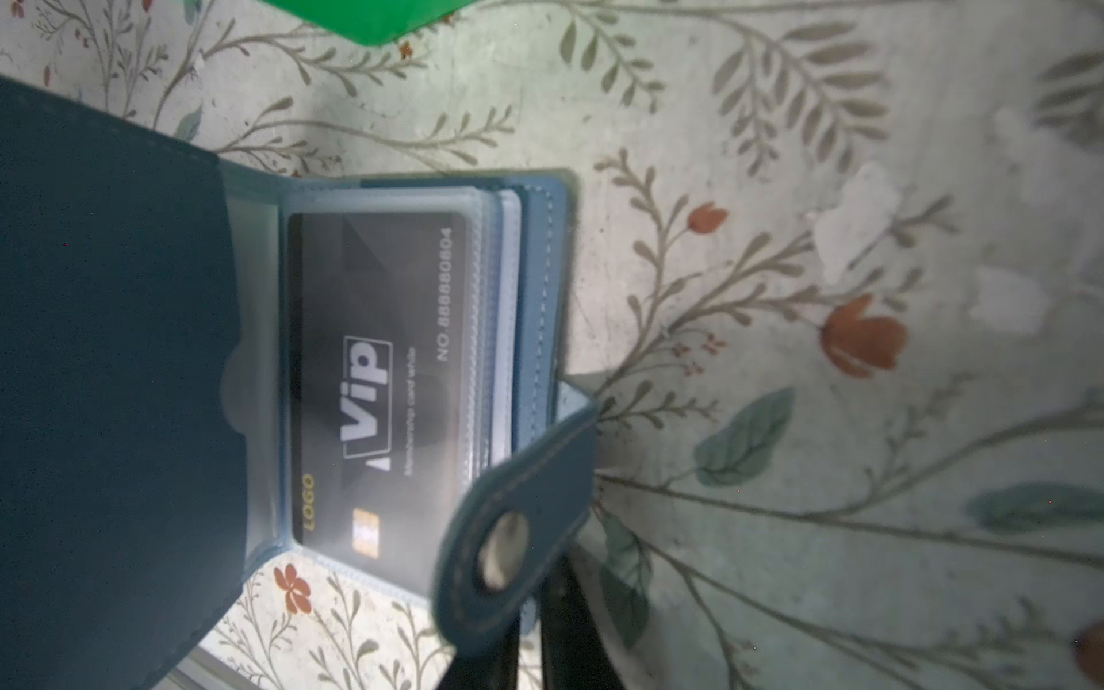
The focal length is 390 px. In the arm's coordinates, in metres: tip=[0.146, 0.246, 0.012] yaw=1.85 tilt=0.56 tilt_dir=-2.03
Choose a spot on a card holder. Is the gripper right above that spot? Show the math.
Card holder: pixel (147, 501)
Where the gripper would land: (534, 549)
Gap right in the image ~ -0.066 m
Gap up in the image ~ 0.020 m
Image right, in the arm's axes = (cos(yaw), sin(yaw)) = (cos(1.85), sin(1.85)) = (-0.276, 0.961)
Image up, in the arm's axes = (-sin(yaw), cos(yaw)) = (-0.961, -0.276)
Move = gap right * image right + gap up * image up = -0.066 * (-0.276, 0.961) + 0.020 * (-0.961, -0.276) = (-0.001, -0.069) m
Goal = tip + move = (0.146, 0.246) + (-0.001, -0.069) = (0.145, 0.177) m
Distance to move = sqrt((-0.001)**2 + (-0.069)**2) = 0.069 m
Lined up (within 0.02 m)? 0.069 >= 0.02, so no
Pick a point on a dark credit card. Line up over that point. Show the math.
Dark credit card: pixel (377, 353)
Where the gripper would land: (534, 549)
Gap right in the image ~ -0.036 m
Gap up in the image ~ 0.047 m
Image right, in the arm's axes = (cos(yaw), sin(yaw)) = (cos(1.85), sin(1.85)) = (-0.276, 0.961)
Image up, in the arm's axes = (-sin(yaw), cos(yaw)) = (-0.961, -0.276)
Move = gap right * image right + gap up * image up = -0.036 * (-0.276, 0.961) + 0.047 * (-0.961, -0.276) = (-0.035, -0.048) m
Goal = tip + move = (0.146, 0.246) + (-0.035, -0.048) = (0.111, 0.198) m
Distance to move = sqrt((-0.035)**2 + (-0.048)**2) = 0.059 m
Already lined up (within 0.02 m)? 0.059 >= 0.02, so no
